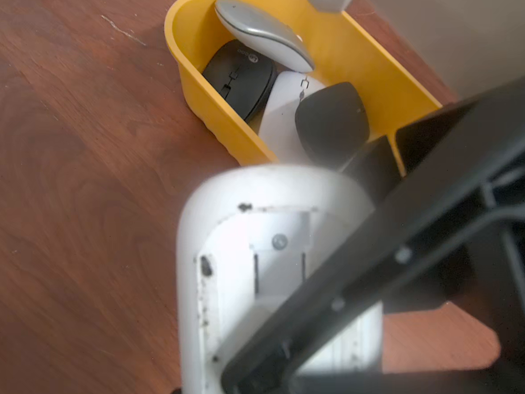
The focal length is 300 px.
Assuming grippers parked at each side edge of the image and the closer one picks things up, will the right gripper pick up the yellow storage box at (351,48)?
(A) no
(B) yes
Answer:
(B)
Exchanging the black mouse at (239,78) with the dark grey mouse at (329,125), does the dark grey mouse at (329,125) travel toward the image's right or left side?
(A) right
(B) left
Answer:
(B)
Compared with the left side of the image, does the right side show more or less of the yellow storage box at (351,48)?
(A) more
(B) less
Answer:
(A)
